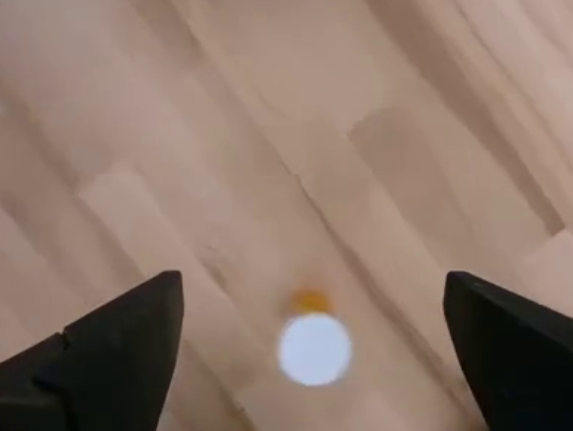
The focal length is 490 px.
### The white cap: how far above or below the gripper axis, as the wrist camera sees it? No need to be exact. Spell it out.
Down: one hundred twenty-eight millimetres

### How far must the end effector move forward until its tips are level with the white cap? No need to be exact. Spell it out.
One hundred forty-nine millimetres

